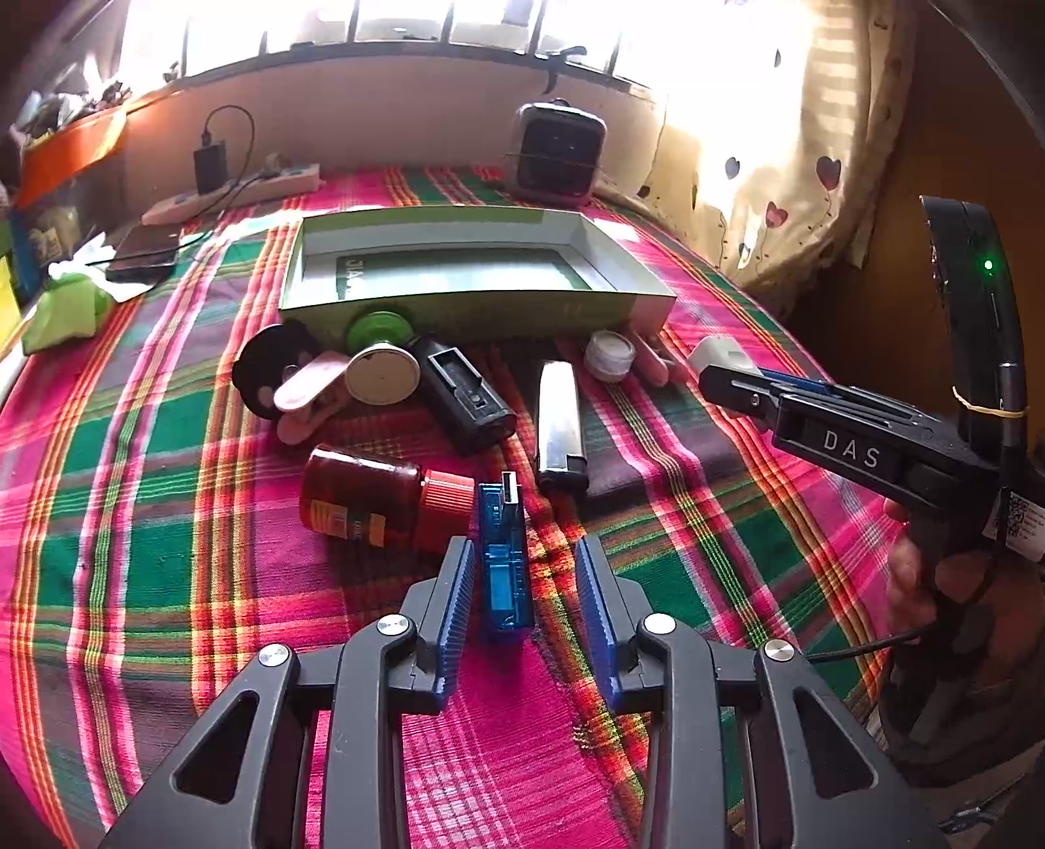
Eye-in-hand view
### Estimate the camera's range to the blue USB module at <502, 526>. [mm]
Roughly 132 mm.

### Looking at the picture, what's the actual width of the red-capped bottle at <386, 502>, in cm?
Around 2.9 cm across.

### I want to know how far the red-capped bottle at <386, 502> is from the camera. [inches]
It's about 4.7 in away.

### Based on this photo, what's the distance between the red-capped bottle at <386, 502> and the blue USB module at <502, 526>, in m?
About 0.039 m, straight-line.

